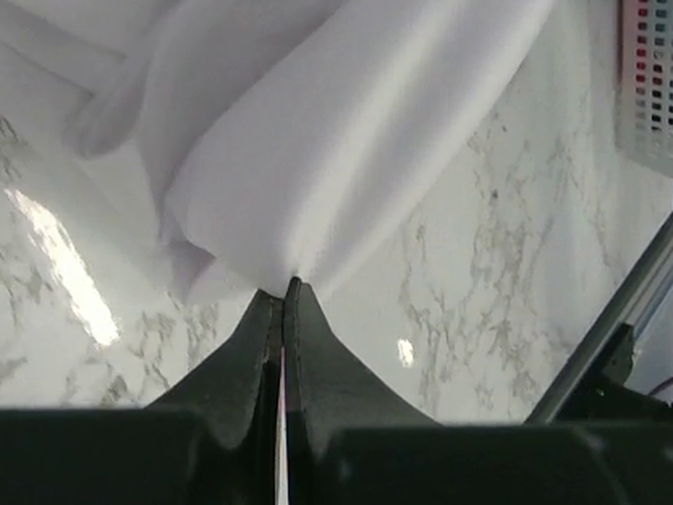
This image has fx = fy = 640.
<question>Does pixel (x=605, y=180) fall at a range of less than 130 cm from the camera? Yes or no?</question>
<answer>yes</answer>
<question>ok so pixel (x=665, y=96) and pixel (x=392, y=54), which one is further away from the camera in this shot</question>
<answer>pixel (x=665, y=96)</answer>
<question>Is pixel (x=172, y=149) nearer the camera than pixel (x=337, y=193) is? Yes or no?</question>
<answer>no</answer>
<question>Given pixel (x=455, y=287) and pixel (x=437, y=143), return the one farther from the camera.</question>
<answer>pixel (x=455, y=287)</answer>
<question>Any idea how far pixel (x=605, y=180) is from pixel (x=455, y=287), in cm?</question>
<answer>23.6</answer>
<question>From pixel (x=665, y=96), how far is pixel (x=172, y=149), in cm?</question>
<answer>43.2</answer>
